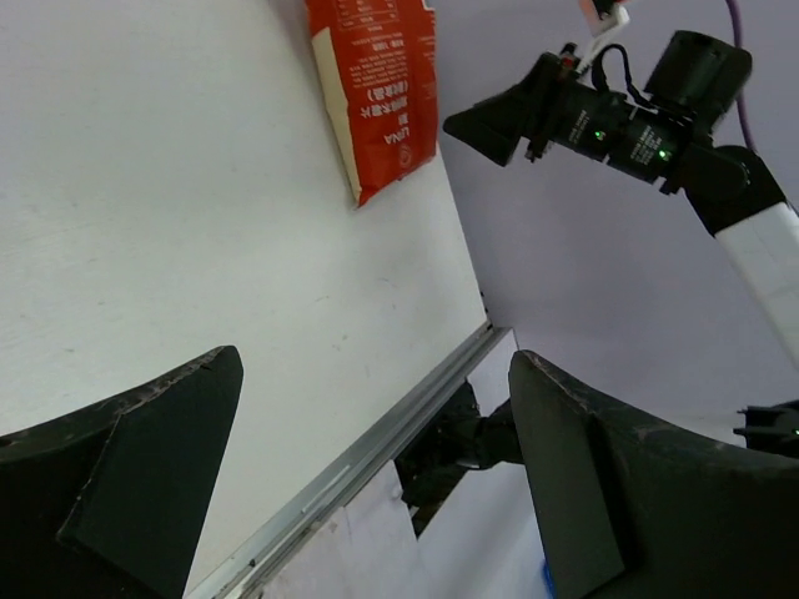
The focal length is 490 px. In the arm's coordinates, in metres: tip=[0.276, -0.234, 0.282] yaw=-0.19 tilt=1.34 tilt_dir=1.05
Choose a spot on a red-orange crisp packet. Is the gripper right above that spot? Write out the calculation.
Red-orange crisp packet: pixel (372, 44)
Spot straight below the gripper: (35, 401)
Gap right in the picture ≈ 0.193 m
Gap up in the picture ≈ 0.364 m
Picture right, in the arm's axes = (cos(yaw), sin(yaw)) = (cos(-0.19), sin(-0.19)) = (0.982, -0.189)
Picture up, in the arm's axes = (-sin(yaw), cos(yaw)) = (0.189, 0.982)
Move = gap right · picture right + gap up · picture up = 0.193 · (0.982, -0.189) + 0.364 · (0.189, 0.982) = (0.258, 0.321) m
Goal = tip + move = (0.276, -0.234) + (0.258, 0.321) = (0.534, 0.087) m
Length of the move = √(0.258² + 0.321²) = 0.412 m
Lined up (within 0.02 m)? 0.412 ≥ 0.02, so no
